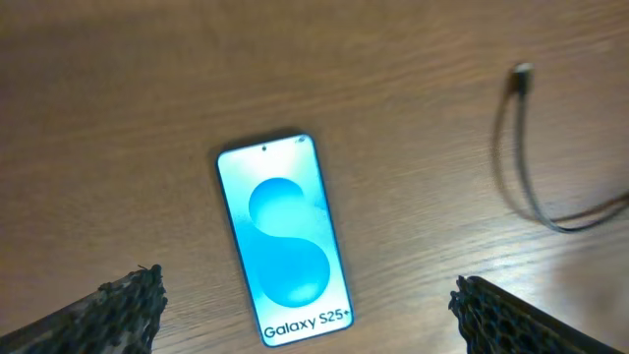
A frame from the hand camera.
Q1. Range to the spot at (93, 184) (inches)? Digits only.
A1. 9.3

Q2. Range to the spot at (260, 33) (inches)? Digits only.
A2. 9.5

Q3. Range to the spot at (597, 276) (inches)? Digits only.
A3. 11.2

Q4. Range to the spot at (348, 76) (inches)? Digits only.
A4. 9.8

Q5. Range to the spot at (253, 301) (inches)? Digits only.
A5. 9.7

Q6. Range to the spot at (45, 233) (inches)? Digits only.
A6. 9.2

